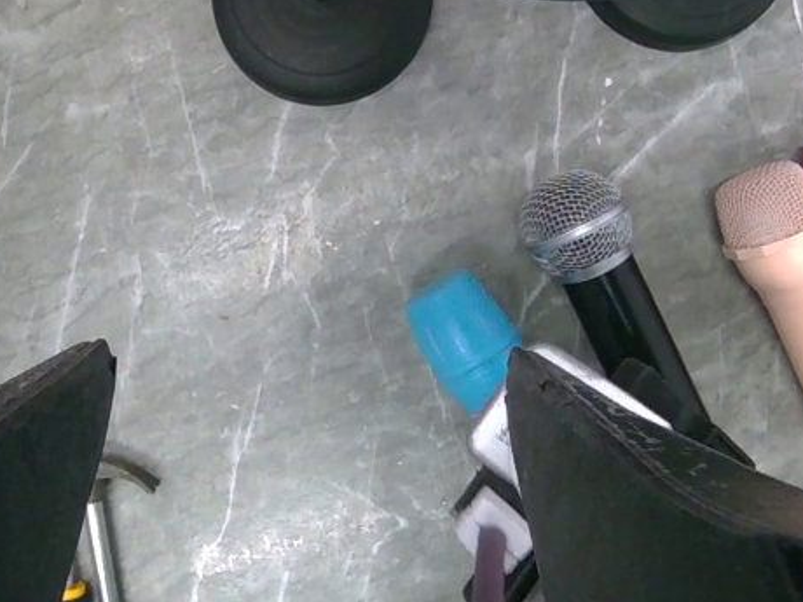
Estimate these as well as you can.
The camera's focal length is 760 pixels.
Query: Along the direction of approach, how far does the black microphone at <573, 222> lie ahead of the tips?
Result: Roughly 15.1 cm
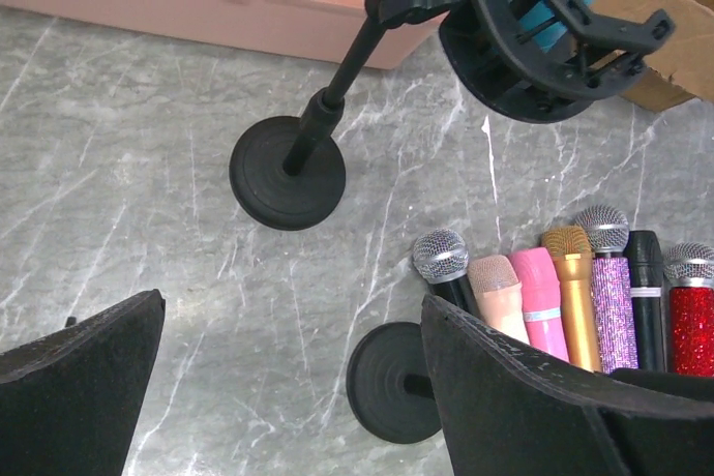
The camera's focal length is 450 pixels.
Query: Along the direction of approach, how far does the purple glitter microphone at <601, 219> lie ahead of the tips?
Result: Roughly 23.5 cm
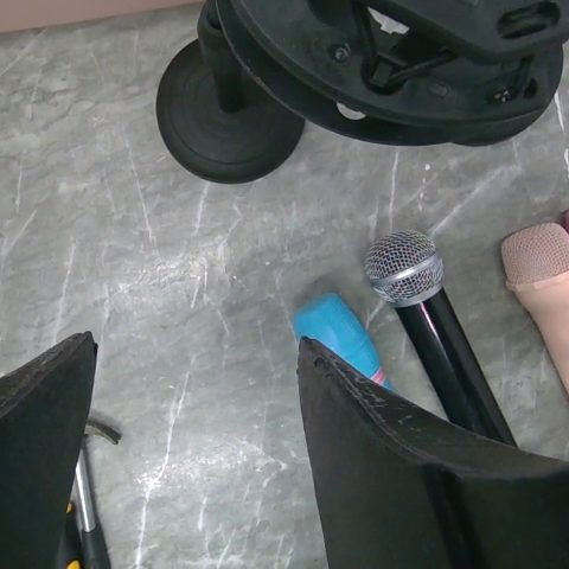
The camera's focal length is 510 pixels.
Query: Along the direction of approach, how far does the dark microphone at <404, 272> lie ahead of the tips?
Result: Roughly 13.8 cm
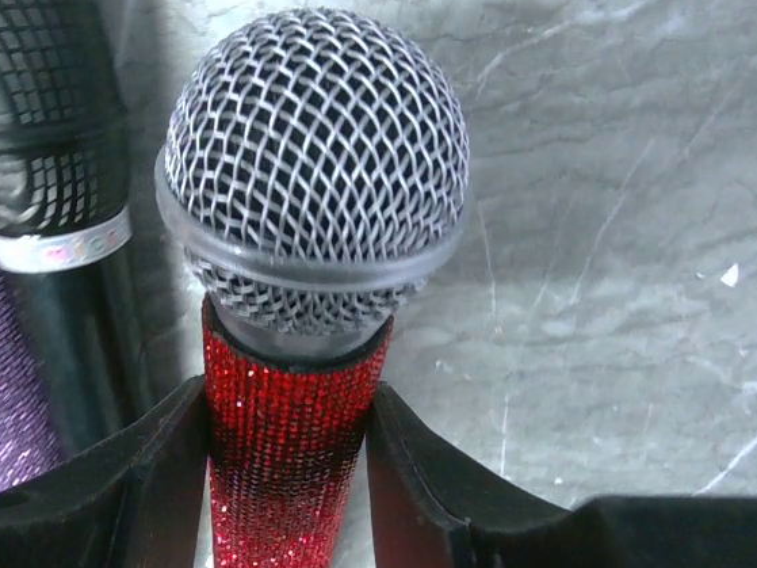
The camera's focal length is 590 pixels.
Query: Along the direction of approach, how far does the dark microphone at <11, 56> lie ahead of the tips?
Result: Roughly 4.0 cm
